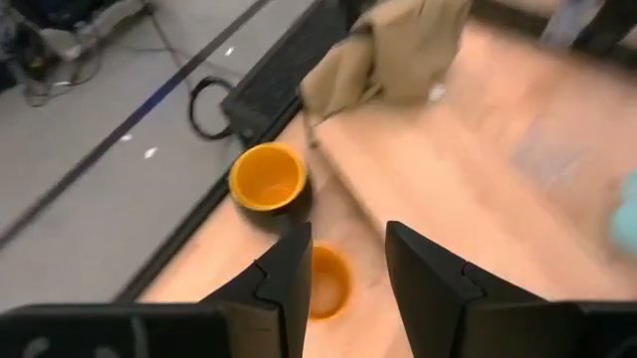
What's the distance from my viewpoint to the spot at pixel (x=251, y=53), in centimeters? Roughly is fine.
around 178 centimeters
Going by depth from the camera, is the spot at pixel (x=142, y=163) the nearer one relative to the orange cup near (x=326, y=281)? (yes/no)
no
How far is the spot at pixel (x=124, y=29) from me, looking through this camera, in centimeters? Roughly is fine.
around 188 centimeters
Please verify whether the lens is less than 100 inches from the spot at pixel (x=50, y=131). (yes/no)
yes
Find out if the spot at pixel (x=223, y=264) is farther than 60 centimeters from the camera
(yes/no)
no
